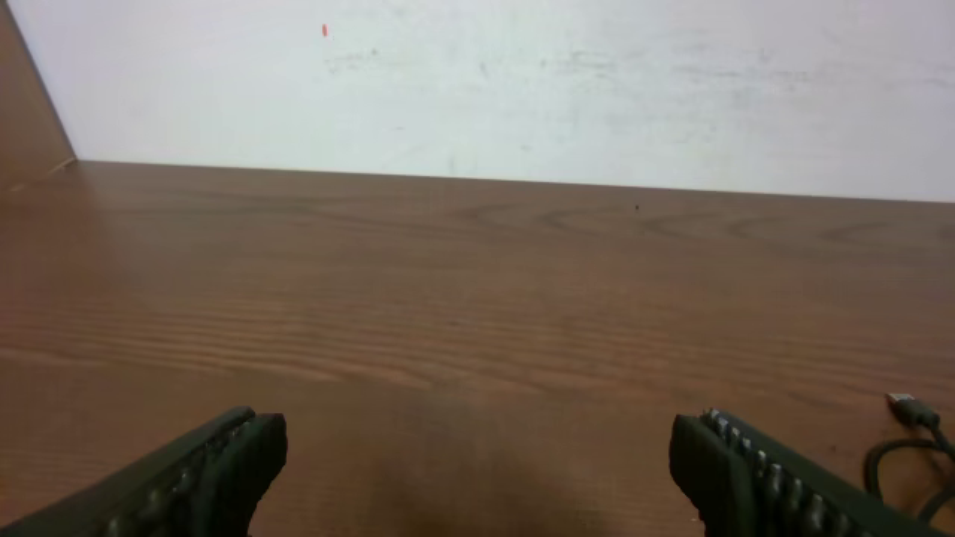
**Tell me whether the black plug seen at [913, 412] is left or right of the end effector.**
right

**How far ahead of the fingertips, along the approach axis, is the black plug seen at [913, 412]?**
16.6 centimeters

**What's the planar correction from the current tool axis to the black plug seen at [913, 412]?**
right: 27.8 centimeters; down: 14.6 centimeters

